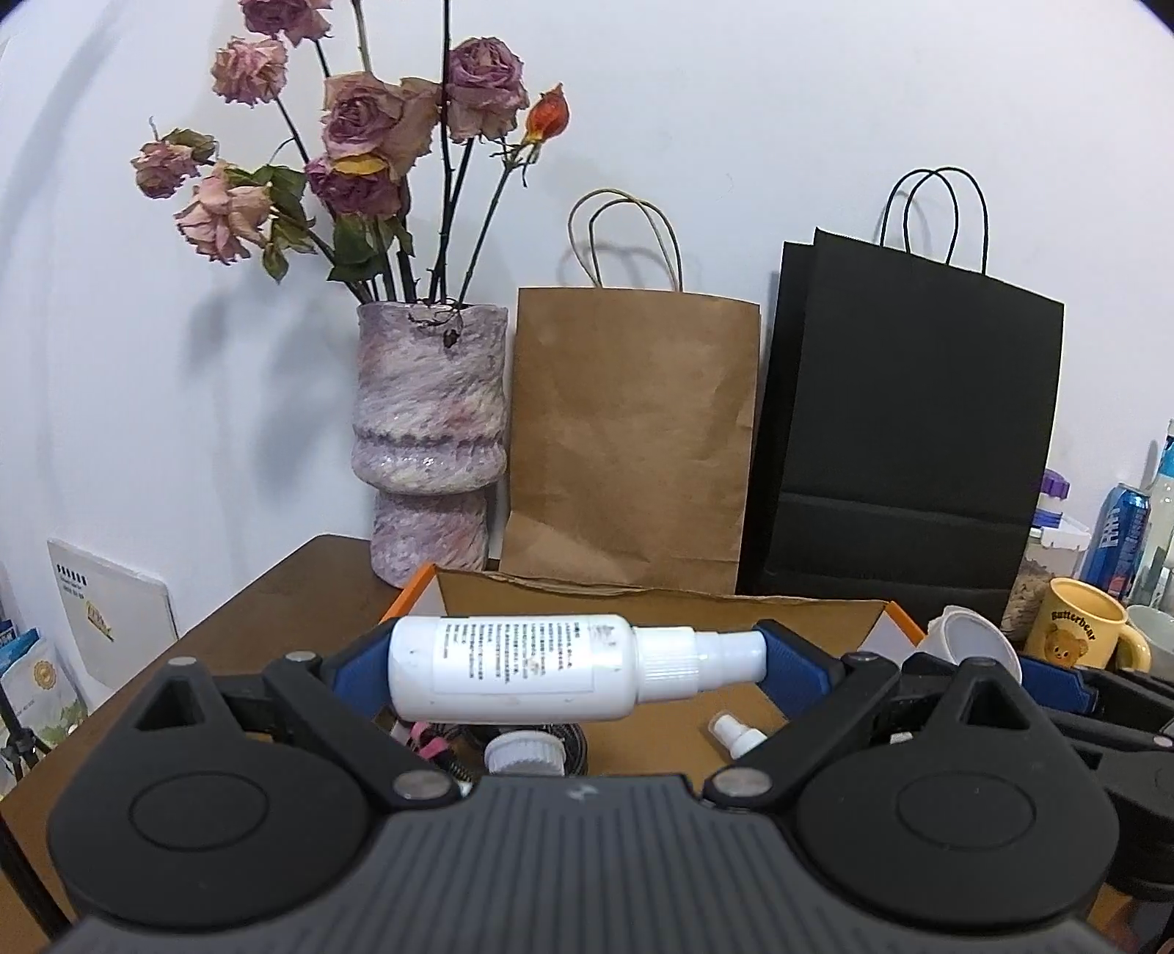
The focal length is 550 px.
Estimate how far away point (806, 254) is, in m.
0.383
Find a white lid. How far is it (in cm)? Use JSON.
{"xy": [523, 751], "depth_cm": 24.1}
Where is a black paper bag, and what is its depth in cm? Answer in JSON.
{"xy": [903, 440], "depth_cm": 36.7}
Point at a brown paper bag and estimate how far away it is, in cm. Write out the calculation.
Pixel: (632, 440)
Edge pixels: (513, 379), (754, 399)
Span in the image = sqrt((754 - 513)**2 + (399 - 379)**2) = 242 px
Physical span ~ 20.3 cm
Depth = focal length * physical span / span in the image = 550 * 20.3 / 242 = 46.1 cm
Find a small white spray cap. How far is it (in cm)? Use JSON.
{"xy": [733, 733], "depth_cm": 28.2}
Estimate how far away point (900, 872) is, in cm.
3.9
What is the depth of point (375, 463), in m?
0.405
